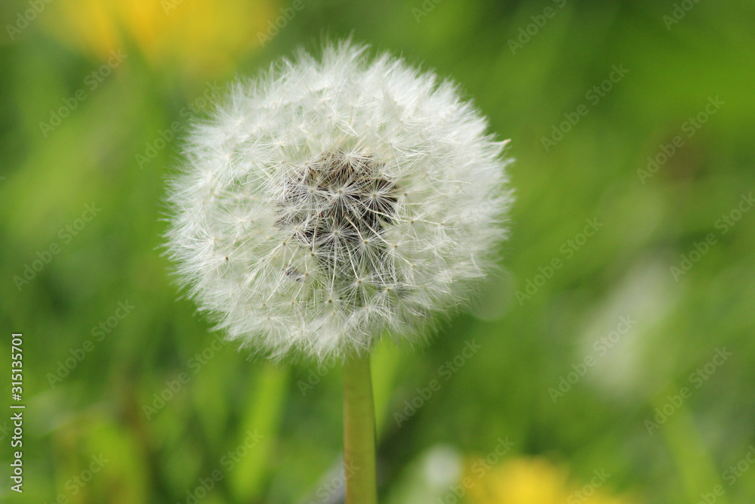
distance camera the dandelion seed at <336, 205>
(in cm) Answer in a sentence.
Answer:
The dandelion seed at <336, 205> appears at a camera distance of 13.5 cm.
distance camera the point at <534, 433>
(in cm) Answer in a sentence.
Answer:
The point at <534, 433> appears at a camera distance of 16.3 cm.
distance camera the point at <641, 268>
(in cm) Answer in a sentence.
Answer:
The point at <641, 268> appears at a camera distance of 19.1 cm.
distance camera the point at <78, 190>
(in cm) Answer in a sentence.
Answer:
The point at <78, 190> appears at a camera distance of 18.7 cm.
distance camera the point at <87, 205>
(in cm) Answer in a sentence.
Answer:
The point at <87, 205> appears at a camera distance of 18.4 cm.
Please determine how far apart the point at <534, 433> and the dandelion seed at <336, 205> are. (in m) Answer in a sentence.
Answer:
The vector from the point at <534, 433> to the dandelion seed at <336, 205> has a length of 0.052 m.
